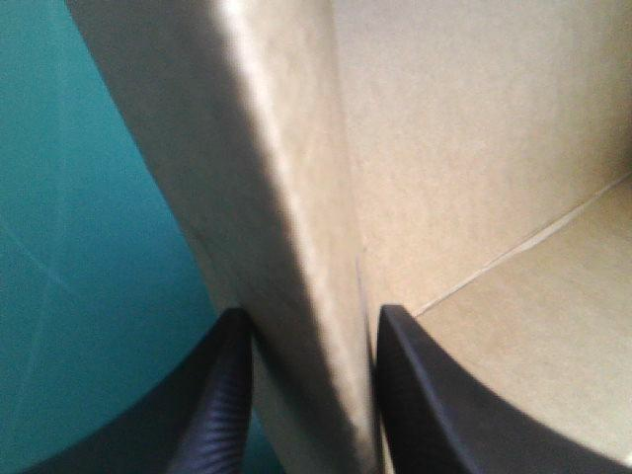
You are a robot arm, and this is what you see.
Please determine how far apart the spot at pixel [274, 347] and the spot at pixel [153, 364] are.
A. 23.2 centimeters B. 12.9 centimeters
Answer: A
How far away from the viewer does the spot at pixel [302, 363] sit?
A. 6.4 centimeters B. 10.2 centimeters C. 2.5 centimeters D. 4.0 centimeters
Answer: B
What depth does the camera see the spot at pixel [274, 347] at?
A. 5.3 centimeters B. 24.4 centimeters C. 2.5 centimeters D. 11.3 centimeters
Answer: D
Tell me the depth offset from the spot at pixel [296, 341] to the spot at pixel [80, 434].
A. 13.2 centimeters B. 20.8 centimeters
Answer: B
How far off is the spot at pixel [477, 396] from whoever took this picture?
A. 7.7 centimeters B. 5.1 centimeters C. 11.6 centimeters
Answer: A
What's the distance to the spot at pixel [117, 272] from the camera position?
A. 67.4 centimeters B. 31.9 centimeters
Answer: B
